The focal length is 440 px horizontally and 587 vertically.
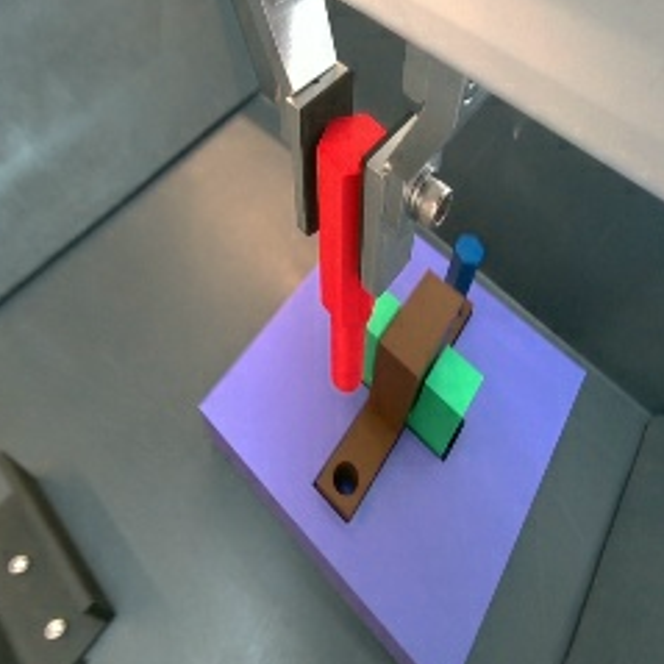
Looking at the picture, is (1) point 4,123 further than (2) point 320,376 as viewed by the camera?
Yes

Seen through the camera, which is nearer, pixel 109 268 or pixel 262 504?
pixel 262 504

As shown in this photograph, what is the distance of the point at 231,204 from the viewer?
1.641ft

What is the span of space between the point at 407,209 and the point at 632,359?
0.390 metres

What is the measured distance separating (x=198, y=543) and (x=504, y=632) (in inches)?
9.73

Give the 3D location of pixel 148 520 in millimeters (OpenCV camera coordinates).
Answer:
(-152, 117, 356)

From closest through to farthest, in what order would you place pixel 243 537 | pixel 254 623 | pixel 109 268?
pixel 254 623 → pixel 243 537 → pixel 109 268

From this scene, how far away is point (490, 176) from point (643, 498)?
252 millimetres

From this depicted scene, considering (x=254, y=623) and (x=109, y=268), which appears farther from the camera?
(x=109, y=268)

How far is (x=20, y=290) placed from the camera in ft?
1.443

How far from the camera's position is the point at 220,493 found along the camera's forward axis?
0.368 meters

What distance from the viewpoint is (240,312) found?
0.442m

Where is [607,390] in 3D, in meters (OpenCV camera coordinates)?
(0.272, 0.043, 0.428)

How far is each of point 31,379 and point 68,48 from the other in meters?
0.263

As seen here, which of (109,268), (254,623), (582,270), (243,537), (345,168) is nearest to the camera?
(345,168)

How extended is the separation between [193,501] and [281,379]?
0.110 meters

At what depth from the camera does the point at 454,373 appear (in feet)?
0.990

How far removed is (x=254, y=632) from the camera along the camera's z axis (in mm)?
327

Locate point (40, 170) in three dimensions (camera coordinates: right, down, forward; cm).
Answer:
(-30.3, -12.6, 44.2)

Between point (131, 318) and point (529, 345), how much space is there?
0.378 m

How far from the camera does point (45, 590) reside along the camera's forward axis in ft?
1.069

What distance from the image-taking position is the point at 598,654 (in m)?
0.314

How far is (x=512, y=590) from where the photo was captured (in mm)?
349
